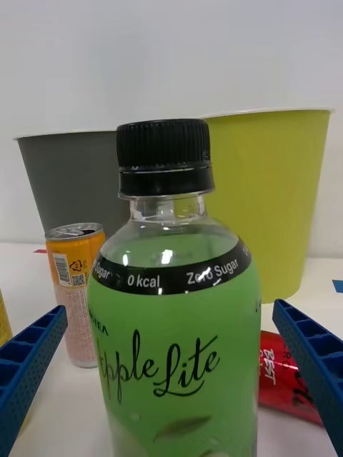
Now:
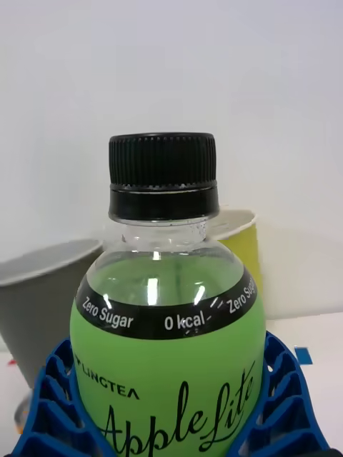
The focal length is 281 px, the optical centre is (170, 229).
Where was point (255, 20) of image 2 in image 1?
out of view
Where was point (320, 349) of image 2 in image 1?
out of view
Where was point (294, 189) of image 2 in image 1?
out of view
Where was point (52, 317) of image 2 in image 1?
[88, 179]
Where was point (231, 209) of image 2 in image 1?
hidden
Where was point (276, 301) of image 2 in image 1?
[317, 234]
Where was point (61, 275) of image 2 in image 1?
[106, 136]
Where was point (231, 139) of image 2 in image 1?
[319, 30]
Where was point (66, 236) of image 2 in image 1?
[111, 122]
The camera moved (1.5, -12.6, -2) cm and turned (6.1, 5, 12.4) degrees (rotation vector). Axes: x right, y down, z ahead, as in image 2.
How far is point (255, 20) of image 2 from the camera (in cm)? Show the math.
Match in image 1: out of view, so can't triangulate
Estimated depth ≈ 41.2 cm
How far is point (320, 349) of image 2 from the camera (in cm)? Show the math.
Match in image 1: out of view, so can't triangulate
Estimated depth ≈ 43.4 cm
